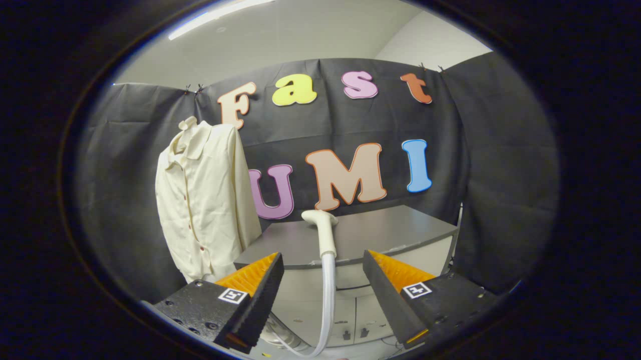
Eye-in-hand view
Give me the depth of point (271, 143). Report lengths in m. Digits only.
0.726
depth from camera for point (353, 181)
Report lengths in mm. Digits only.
736
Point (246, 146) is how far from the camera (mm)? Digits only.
730
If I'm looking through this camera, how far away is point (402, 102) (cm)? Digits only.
69.8
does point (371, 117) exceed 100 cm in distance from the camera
no
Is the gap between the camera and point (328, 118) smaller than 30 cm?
no
